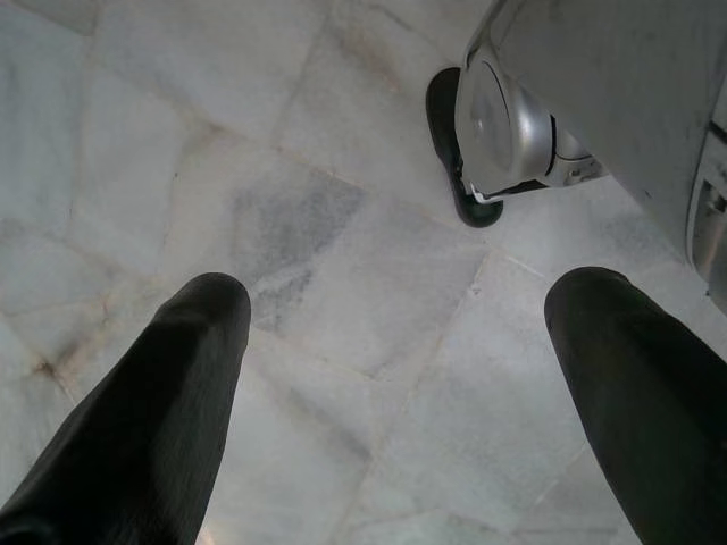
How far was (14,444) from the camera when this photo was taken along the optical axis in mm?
757

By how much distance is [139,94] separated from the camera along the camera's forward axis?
1.917 feet

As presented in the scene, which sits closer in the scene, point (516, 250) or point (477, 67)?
point (477, 67)

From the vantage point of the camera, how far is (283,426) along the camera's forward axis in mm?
676

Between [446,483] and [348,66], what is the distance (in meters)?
0.579

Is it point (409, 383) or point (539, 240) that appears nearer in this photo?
point (539, 240)

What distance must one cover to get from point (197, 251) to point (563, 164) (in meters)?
0.512

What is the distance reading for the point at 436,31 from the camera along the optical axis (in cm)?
52.6

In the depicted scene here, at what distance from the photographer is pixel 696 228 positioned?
137 millimetres

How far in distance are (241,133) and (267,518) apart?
0.578 metres

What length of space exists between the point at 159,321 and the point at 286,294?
21.73 inches

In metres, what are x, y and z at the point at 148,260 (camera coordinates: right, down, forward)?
(-0.305, -0.016, 0.639)

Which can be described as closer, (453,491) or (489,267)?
(489,267)

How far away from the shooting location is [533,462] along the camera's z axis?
645 millimetres

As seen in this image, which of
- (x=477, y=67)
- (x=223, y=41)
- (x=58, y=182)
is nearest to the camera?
(x=477, y=67)

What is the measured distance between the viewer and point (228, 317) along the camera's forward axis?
88mm

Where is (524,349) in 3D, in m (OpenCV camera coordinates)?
(0.205, 0.102, 0.607)

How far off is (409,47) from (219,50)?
0.753 ft

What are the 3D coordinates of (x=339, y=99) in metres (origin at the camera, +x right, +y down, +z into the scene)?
(-0.035, -0.208, 0.557)

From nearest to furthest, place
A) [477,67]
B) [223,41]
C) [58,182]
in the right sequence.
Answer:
1. [477,67]
2. [223,41]
3. [58,182]

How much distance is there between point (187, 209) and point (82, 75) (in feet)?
0.696

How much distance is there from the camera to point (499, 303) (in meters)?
0.596

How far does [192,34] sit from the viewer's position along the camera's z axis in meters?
0.558
